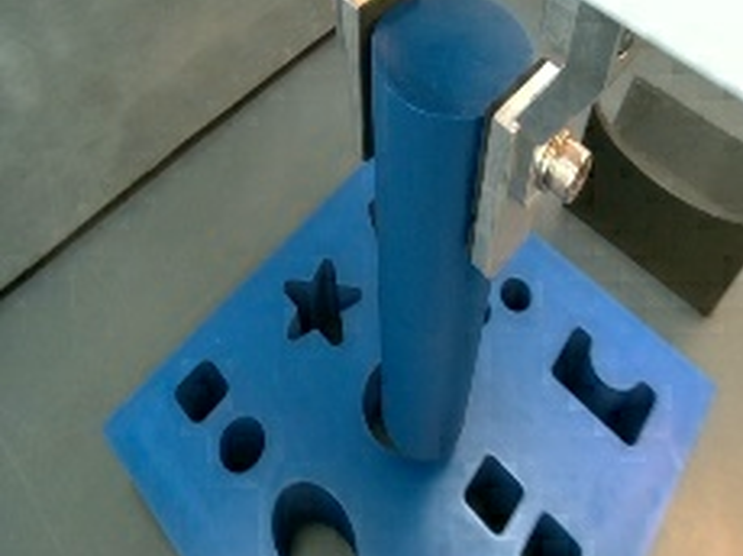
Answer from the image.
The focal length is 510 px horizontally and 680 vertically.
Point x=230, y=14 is 4.4 cm above the table.
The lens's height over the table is 28.3 cm.
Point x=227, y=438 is 4.5 cm above the table.
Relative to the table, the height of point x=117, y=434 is 5.0 cm.
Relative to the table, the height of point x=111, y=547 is 0.0 cm.
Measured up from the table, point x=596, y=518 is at 4.9 cm.
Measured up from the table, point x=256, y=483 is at 4.9 cm.
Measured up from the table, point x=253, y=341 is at 5.0 cm.
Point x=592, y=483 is 4.9 cm above the table.
